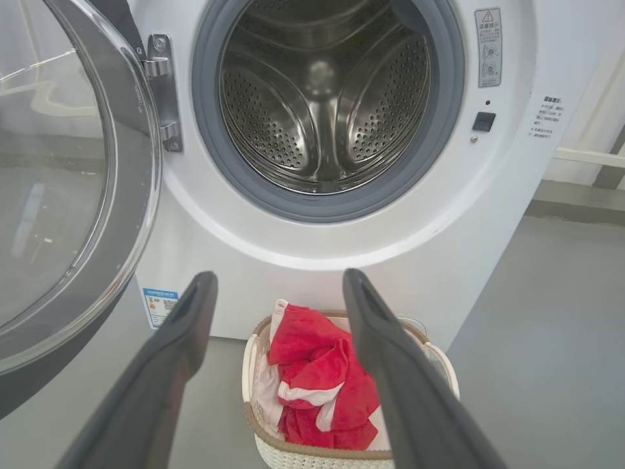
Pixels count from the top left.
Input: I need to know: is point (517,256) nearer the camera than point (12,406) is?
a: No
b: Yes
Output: a
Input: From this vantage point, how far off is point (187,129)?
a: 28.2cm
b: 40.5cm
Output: b
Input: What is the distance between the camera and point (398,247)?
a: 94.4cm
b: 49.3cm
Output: b
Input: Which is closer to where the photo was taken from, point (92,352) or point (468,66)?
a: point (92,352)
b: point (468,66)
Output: b
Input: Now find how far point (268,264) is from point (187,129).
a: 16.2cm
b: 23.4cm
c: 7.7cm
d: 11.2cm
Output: b
